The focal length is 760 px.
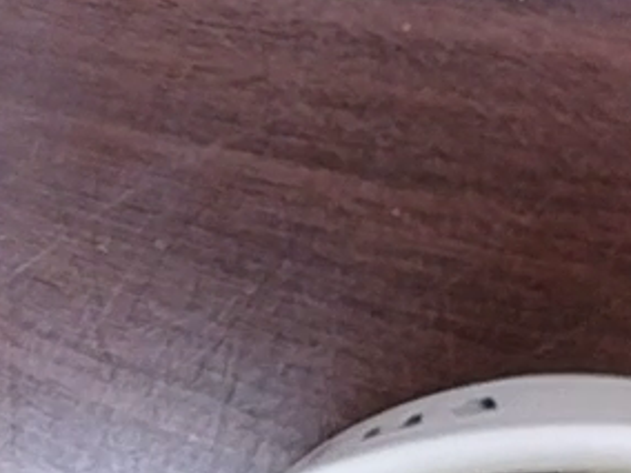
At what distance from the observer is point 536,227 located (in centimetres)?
10.7

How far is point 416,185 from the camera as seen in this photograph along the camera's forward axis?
113 mm

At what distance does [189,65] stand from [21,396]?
0.227 ft

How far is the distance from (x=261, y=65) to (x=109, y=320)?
0.167 ft

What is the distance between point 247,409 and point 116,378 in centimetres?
2.5

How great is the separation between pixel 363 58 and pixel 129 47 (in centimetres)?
4.3

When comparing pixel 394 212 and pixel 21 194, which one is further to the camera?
pixel 21 194

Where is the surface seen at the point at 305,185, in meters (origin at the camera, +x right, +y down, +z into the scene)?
(-0.002, -0.008, 0.118)

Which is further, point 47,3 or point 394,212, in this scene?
point 47,3

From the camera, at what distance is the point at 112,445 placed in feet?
0.42

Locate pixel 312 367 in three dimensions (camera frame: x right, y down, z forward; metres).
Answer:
(-0.001, 0.020, 0.117)

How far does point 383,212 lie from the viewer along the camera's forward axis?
0.374ft

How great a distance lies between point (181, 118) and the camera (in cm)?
12.5

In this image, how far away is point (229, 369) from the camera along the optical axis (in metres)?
0.12

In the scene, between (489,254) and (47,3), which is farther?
(47,3)

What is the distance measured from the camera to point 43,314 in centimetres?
13.3

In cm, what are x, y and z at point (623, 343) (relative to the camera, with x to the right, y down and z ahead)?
(4.4, 1.6, 10.3)

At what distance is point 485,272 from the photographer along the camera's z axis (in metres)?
0.11

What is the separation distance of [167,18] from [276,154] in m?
0.03

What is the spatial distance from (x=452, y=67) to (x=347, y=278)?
3.6 cm

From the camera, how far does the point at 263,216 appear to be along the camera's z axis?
120 millimetres
